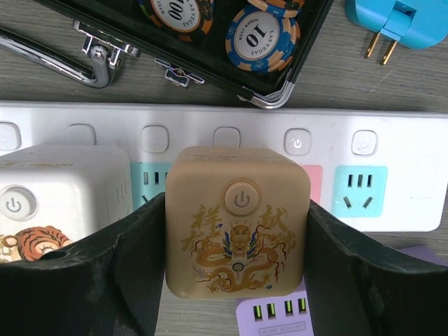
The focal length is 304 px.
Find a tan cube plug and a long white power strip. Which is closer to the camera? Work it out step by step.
Tan cube plug: at (236, 217), depth ≈ 11.5 cm
Long white power strip: at (405, 144), depth ≈ 18.6 cm
Depths: 11.5 < 18.6
Closer: tan cube plug
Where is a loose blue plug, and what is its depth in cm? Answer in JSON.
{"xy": [405, 17], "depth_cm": 18.3}
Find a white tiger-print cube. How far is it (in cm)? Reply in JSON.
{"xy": [34, 199], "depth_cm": 12.0}
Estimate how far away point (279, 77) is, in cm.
17.0
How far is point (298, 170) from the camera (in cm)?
11.6
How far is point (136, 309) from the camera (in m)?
0.097
